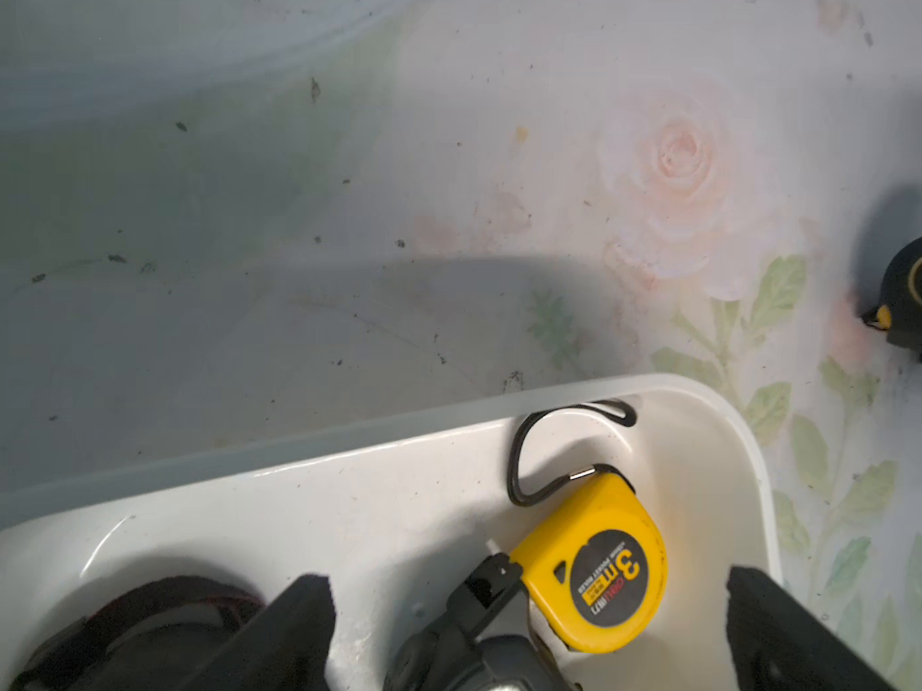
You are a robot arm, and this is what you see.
left/right distance from the fingertips to the box seen at (761, 484)
Answer: Right by 0.084 m.
is it lined up with the yellow tape measure seen at (595, 560) within 0.04 m or not
Answer: No.
To point the jaws dead-on at the black tape measure seen at (914, 262), how much should they move horizontally and vertically in the end effector's frame?
Answer: Right by 0.206 m and up by 0.008 m.
how far ahead of the gripper tips is the yellow tape measure seen at (595, 560) along its axis
Answer: 0.058 m.
